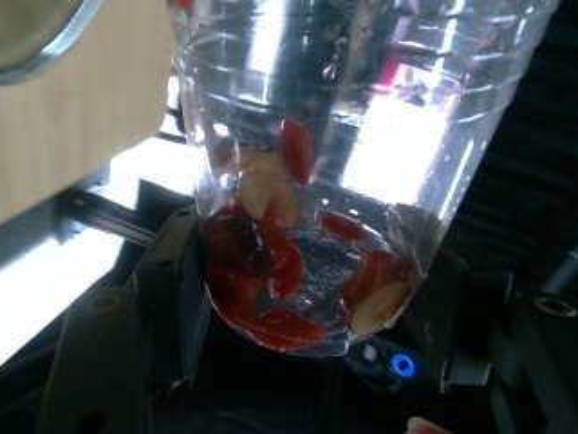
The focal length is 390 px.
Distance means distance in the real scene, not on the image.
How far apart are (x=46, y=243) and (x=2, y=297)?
188 mm

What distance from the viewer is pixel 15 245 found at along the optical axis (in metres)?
1.009

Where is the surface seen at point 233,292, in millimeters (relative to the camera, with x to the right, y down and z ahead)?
(-11, 15, 81)

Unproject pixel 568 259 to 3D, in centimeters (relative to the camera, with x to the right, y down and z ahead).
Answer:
(109.3, 16.7, 160.7)

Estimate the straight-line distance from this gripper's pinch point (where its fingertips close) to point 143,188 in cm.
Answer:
138.3

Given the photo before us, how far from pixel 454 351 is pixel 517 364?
1.1 centimetres

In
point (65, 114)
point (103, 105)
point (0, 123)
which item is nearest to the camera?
point (0, 123)

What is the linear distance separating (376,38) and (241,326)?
59 mm

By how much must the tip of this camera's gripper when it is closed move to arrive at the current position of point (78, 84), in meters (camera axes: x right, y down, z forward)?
(-0.171, -0.113, 0.191)

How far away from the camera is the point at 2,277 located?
3.266 ft

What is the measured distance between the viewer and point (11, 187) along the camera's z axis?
0.898 feet

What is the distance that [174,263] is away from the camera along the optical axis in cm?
7.2

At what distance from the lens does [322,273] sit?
3.01 inches

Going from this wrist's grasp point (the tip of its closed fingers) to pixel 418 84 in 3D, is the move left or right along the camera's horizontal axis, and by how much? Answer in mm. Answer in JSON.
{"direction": "right", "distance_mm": 18}

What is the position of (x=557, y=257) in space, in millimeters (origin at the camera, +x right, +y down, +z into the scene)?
(1054, 160, 1609)

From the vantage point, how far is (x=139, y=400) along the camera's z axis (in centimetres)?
4.8

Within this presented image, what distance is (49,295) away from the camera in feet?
3.970

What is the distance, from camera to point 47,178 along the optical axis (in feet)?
1.007

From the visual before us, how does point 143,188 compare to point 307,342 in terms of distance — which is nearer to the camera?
point 307,342

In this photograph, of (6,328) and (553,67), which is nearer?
(6,328)

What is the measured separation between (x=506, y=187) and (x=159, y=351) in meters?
1.713

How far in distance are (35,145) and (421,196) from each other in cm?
30.5

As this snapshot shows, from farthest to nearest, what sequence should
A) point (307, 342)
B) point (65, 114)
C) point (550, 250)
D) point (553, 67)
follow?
point (550, 250) → point (553, 67) → point (65, 114) → point (307, 342)

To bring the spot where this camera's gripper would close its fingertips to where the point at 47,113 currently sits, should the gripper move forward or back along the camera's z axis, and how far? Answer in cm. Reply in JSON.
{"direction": "forward", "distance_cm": 17.0}

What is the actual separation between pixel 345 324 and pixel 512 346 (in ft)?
0.096

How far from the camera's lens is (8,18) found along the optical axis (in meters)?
0.102

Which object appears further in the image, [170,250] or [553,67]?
[553,67]
